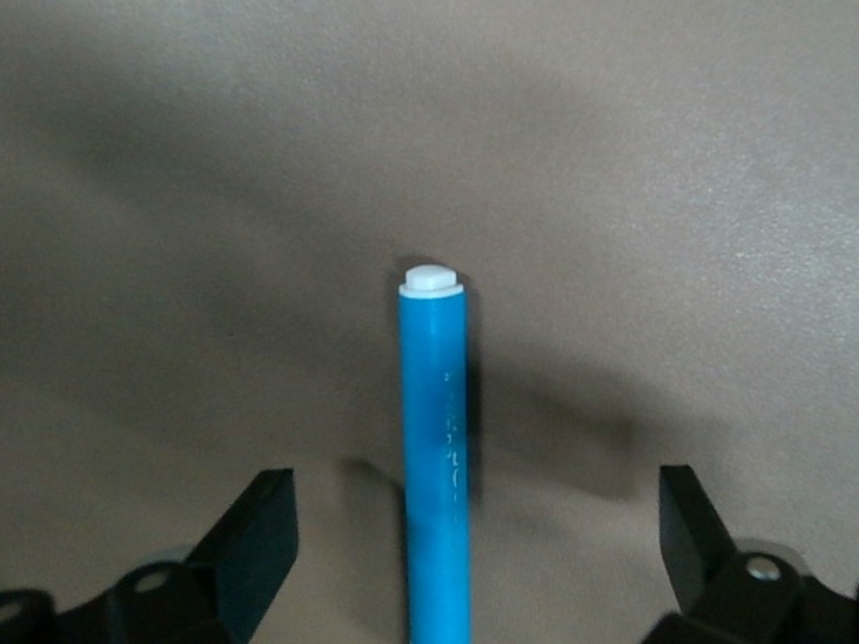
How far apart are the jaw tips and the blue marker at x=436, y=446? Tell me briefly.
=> Distance from the claw tips to the blue marker at x=436, y=446 is estimated at 2.9 centimeters.
